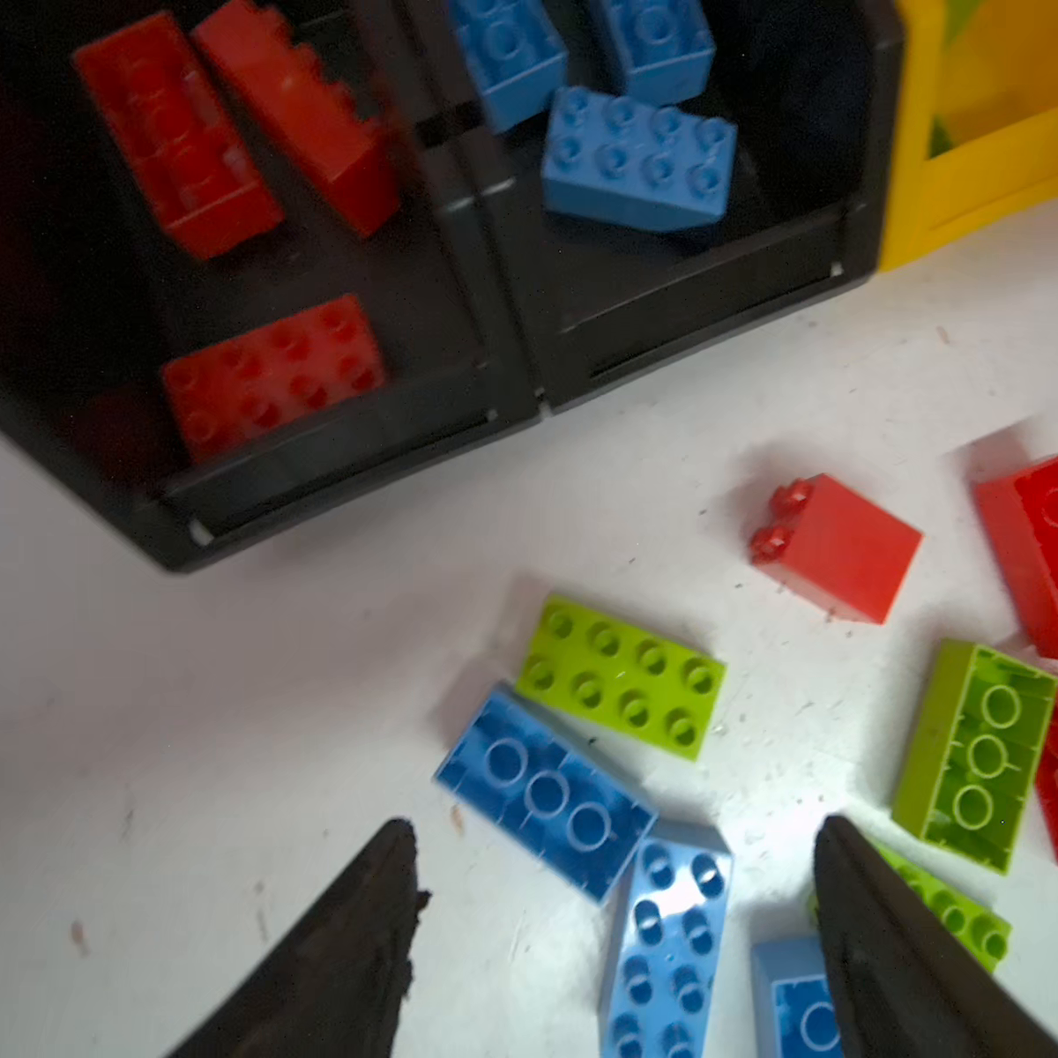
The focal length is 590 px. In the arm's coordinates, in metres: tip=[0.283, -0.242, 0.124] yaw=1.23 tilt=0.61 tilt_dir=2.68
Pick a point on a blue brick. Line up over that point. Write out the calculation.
Blue brick: at (666, 944)
Where the gripper would land: (583, 736)
Offset right in the image ≈ 0.026 m
Offset up in the image ≈ -0.060 m
Image right, in the arm's axes = (cos(yaw), sin(yaw)) = (cos(1.23), sin(1.23)) = (0.334, 0.942)
Image up, in the arm's axes = (-sin(yaw), cos(yaw)) = (-0.942, 0.334)
Move = offset right × image right + offset up × image up = 0.026 × (0.334, 0.942) + (-0.060) × (-0.942, 0.334) = (0.065, 0.004) m
New position = tip + move = (0.283, -0.242) + (0.065, 0.004) = (0.348, -0.238) m
Distance to move = √(0.065² + 0.004²) = 0.065 m
Lined up to begin with (within 0.02 m)? 0.065 ≥ 0.02, so no
